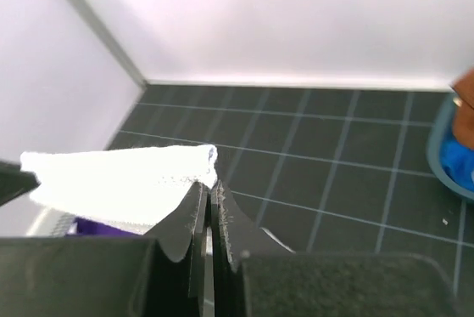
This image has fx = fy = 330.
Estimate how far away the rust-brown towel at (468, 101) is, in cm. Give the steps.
Actual span ≈ 12.1 cm
Opposite edges: (468, 71), (468, 148)
Span in pixels = 148 − 71 = 77 px
Depth = focal length × actual span / span in pixels = 330 × 12.1 / 77 = 51.9 cm
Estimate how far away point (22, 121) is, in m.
0.829
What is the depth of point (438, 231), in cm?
50.7
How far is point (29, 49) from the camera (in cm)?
81.9
